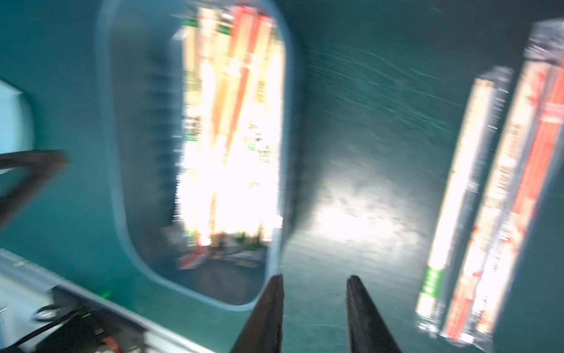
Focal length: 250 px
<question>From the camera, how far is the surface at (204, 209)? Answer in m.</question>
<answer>Around 0.266 meters</answer>
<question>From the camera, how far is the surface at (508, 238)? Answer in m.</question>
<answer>Around 0.183 meters</answer>
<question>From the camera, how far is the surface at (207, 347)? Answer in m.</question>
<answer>Around 0.366 meters</answer>
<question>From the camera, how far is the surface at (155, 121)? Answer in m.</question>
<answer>Around 0.263 meters</answer>
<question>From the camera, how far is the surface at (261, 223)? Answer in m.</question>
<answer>Around 0.255 meters</answer>
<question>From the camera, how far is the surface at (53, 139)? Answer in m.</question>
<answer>Around 0.368 meters</answer>
